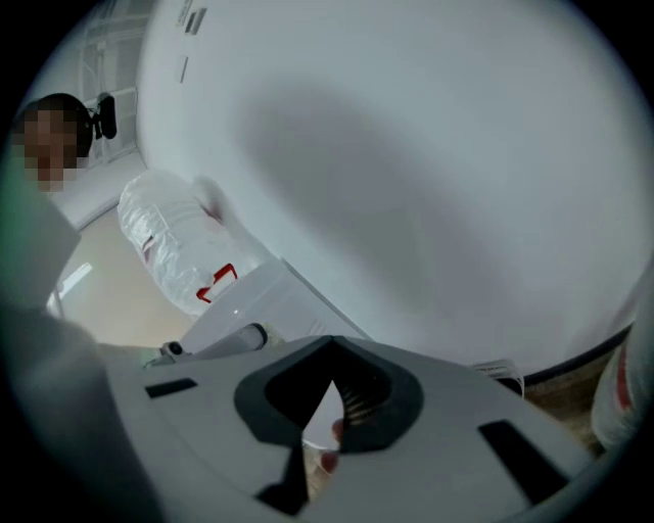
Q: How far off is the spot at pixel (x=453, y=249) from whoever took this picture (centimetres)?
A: 16.6 cm.
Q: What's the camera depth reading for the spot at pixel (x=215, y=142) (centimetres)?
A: 22.4 cm.
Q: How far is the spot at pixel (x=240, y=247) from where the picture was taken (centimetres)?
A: 35.8 cm.
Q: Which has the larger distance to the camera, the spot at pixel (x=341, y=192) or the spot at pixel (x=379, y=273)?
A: The spot at pixel (x=379, y=273).
